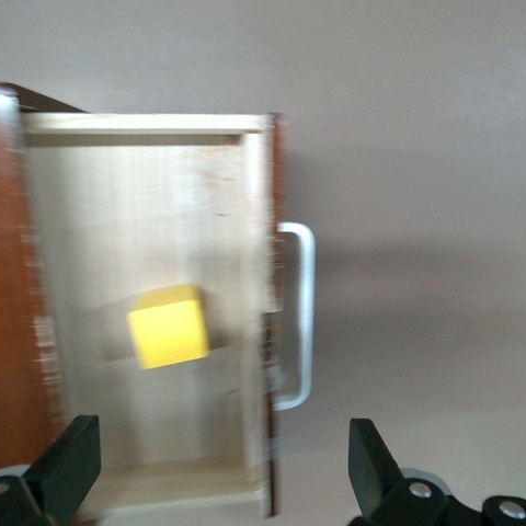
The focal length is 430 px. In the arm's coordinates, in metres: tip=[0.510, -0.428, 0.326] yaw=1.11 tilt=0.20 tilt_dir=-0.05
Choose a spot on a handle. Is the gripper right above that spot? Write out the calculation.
Handle: at (300, 230)
Going straight down, the gripper lands at: (220, 273)
Offset right in the picture ≈ 0.094 m
Offset up in the picture ≈ 0.013 m
Picture right, in the arm's axes = (cos(yaw), sin(yaw)) = (cos(1.11), sin(1.11)) = (0.445, 0.896)
Picture up, in the arm's axes = (-sin(yaw), cos(yaw)) = (-0.896, 0.445)
Move = offset right × picture right + offset up × picture up = 0.094 × (0.445, 0.896) + 0.013 × (-0.896, 0.445) = (0.030, 0.090) m
Goal = tip + move = (0.510, -0.428) + (0.030, 0.090) = (0.540, -0.338) m
Length of the move = √(0.030² + 0.090²) = 0.095 m
Lined up (within 0.02 m)? 0.095 ≥ 0.02, so no
